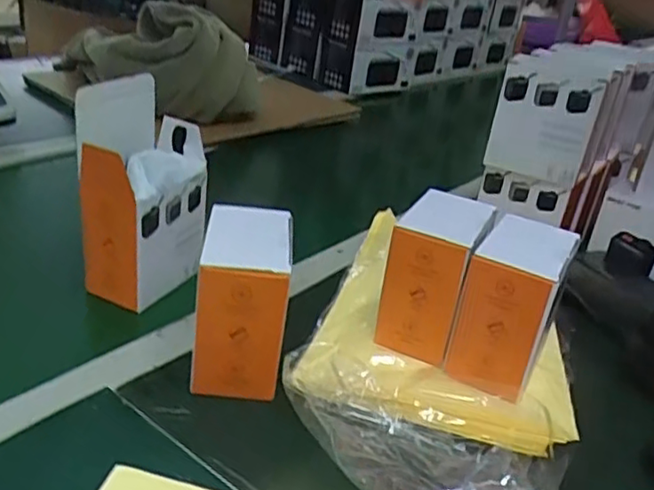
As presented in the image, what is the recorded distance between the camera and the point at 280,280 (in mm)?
432

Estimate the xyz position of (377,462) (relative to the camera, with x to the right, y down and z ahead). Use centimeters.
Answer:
(3.3, 14.4, 42.4)

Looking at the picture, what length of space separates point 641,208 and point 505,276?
0.276 m

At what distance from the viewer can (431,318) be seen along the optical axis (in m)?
0.505

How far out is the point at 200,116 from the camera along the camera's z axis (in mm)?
909

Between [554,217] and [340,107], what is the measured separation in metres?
0.612

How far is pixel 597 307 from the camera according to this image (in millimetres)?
601

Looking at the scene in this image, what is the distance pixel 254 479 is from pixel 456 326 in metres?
0.187

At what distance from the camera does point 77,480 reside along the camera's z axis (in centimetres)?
39.6

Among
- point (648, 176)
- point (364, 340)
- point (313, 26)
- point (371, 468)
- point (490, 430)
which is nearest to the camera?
point (371, 468)

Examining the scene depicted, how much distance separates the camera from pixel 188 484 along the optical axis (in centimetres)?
40.3

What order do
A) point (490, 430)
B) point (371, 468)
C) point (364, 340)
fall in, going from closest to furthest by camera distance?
1. point (371, 468)
2. point (490, 430)
3. point (364, 340)

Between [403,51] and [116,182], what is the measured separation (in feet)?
3.216

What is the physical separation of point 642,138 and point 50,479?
769 millimetres

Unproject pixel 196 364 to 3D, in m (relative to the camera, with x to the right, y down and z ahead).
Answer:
(-0.094, 0.086, 0.464)

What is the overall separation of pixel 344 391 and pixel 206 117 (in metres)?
0.568

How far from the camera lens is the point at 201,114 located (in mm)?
905

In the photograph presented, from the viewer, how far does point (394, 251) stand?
50.1 cm

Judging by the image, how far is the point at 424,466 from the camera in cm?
42.8

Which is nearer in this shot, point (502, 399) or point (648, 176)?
point (502, 399)

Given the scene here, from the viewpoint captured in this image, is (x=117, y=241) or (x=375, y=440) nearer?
(x=375, y=440)

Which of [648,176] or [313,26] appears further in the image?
[313,26]

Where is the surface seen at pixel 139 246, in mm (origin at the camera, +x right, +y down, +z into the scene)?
(-157, 1, 538)
